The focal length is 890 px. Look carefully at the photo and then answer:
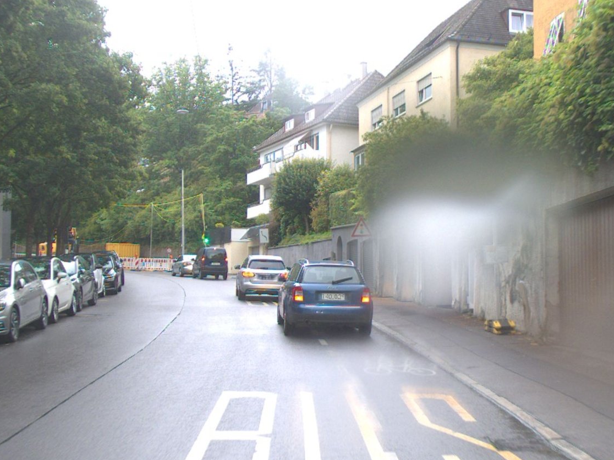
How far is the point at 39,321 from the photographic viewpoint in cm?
1902

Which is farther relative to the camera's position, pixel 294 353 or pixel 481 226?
pixel 481 226

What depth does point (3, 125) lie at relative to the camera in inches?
1010

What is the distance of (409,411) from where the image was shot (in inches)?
354

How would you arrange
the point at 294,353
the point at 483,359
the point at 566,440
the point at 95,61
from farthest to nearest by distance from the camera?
1. the point at 95,61
2. the point at 294,353
3. the point at 483,359
4. the point at 566,440

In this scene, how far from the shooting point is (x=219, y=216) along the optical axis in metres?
79.4

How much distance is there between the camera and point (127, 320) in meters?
21.0

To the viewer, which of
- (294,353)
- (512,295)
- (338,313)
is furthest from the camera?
(512,295)

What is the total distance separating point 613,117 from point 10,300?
11.0 meters

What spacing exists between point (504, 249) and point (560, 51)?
14.9 ft

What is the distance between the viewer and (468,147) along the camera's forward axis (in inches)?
834

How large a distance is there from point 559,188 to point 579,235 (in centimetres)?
85

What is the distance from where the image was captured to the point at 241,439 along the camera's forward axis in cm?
741

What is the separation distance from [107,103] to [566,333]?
13.6m

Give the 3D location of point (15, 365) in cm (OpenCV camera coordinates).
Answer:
(-410, 183, 1278)

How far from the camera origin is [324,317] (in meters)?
16.5

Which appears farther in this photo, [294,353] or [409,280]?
[409,280]

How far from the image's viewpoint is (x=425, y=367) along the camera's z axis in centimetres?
1264

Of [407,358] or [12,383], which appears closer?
[12,383]

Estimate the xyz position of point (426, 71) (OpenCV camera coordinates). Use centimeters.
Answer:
(624, -787, 4626)

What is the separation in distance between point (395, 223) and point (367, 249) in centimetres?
873

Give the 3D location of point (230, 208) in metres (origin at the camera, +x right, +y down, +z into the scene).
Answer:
(-6.86, -1.86, 80.50)

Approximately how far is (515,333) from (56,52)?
1173 centimetres
